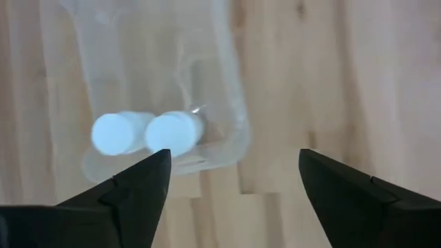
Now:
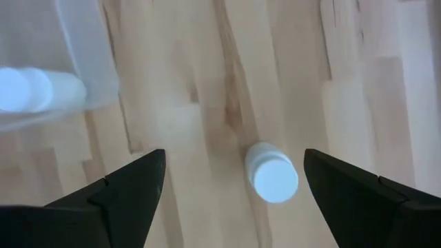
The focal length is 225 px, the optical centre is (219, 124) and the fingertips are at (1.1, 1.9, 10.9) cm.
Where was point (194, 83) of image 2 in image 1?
[313, 129]
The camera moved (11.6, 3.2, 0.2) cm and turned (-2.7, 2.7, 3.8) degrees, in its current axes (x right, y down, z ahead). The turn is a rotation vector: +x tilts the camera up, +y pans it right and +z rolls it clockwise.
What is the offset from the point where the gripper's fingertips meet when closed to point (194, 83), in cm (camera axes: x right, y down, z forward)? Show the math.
Match in image 1: (313, 129)
Lens distortion: small
With the camera's turn undone = (313, 129) rotated by (2.7, -2.7, -3.8) degrees = (301, 113)
Shift in x = 301 - 194 = 107 px
Pixels from centre = 301 - 219 = 82 px
Depth = (focal length * move right - pixels from centre * move ahead) / shift = (225 * 11.6 - 82 * 0.2) / 107 = (2610 - 16.4) / 107 = 2593.6 / 107 = 24.2 cm
Right of the camera = (x - centre x) * depth / focal length = (194 - 219) * 24.2 / 225 = -2.7 cm
Down from the camera = (y - centre y) * depth / focal length = (83 - 124) * 24.2 / 225 = -4.4 cm
Offset = (right, down, depth) - fingertips = (-2.7, -4.4, 24.2) - (1.1, 1.9, 10.9) = (-3.8, -6.3, 13.3) cm
Between the fingers? no
